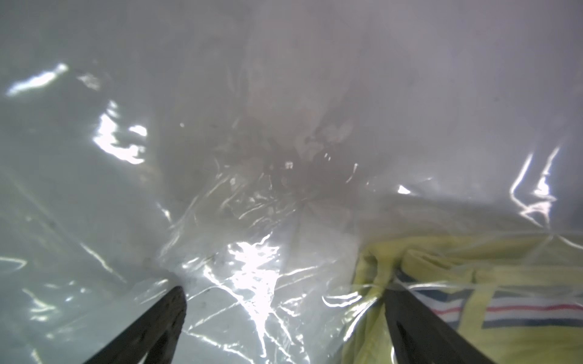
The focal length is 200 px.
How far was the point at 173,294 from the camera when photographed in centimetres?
8.7

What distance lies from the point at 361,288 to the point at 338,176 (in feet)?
0.210

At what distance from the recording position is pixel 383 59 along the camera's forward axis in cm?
8.8

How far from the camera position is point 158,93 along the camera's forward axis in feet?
0.252

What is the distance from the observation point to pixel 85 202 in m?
0.081

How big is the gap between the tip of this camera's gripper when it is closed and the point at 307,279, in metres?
0.019

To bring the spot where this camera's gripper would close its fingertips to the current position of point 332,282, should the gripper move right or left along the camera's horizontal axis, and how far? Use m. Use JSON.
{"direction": "right", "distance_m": 0.025}

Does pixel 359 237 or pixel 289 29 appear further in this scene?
pixel 359 237

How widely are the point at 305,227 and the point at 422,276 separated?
0.065 meters

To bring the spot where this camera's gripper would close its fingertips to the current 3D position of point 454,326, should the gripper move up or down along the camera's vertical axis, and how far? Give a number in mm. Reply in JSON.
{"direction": "down", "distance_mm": 23}

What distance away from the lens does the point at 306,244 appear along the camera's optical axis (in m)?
0.106

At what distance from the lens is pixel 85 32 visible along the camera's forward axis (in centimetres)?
6.8

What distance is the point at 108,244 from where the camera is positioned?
8.7 cm

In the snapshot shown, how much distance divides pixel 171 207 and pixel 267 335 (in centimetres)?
8.6

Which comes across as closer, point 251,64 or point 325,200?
point 251,64

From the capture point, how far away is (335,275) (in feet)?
0.374

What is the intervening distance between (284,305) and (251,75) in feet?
0.356

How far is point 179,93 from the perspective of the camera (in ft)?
0.256

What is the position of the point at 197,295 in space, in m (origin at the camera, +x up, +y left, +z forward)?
(-0.053, 0.044, 0.101)

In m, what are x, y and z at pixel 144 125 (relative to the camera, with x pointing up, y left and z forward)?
(0.020, 0.055, 0.079)

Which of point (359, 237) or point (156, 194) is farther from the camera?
point (359, 237)

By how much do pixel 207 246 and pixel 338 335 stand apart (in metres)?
0.093

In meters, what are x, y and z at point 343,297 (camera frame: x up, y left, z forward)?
(-0.063, -0.032, 0.117)

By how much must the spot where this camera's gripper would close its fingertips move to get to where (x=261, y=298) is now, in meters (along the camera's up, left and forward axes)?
(-0.009, 0.014, 0.013)

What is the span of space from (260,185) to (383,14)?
3.32 inches
